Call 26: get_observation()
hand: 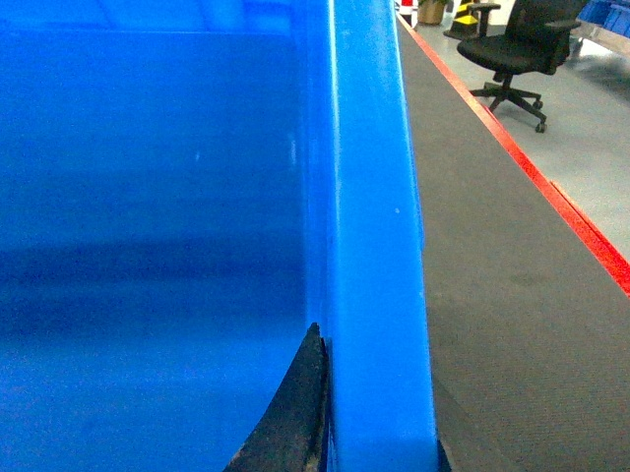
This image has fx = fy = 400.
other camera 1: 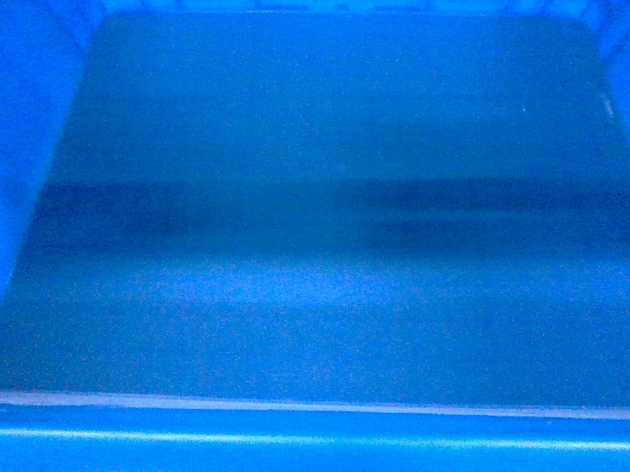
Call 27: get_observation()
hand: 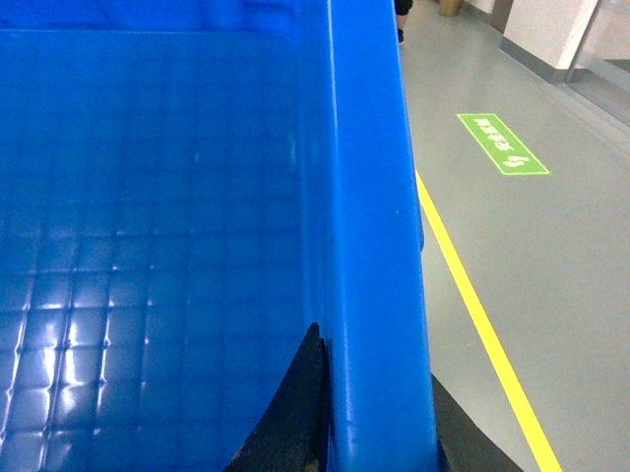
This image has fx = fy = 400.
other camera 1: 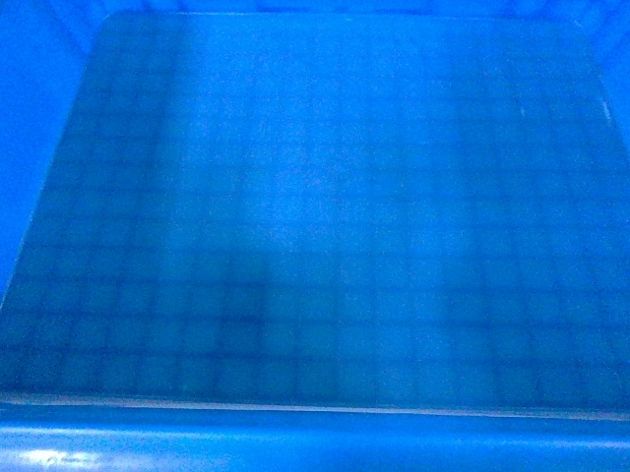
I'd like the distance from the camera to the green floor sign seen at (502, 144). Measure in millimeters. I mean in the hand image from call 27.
2261 millimetres
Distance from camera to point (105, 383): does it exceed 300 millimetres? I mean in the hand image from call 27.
nope
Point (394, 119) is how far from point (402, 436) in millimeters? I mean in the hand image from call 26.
57 millimetres
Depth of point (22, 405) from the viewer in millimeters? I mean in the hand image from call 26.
204 millimetres
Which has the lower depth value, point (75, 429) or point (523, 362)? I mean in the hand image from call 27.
point (75, 429)
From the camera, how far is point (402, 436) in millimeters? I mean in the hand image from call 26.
62 millimetres
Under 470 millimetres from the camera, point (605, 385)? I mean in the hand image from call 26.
yep
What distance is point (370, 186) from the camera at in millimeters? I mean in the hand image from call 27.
74 millimetres
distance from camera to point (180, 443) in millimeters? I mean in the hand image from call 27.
197 millimetres
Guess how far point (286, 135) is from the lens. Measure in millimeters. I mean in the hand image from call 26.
248 millimetres
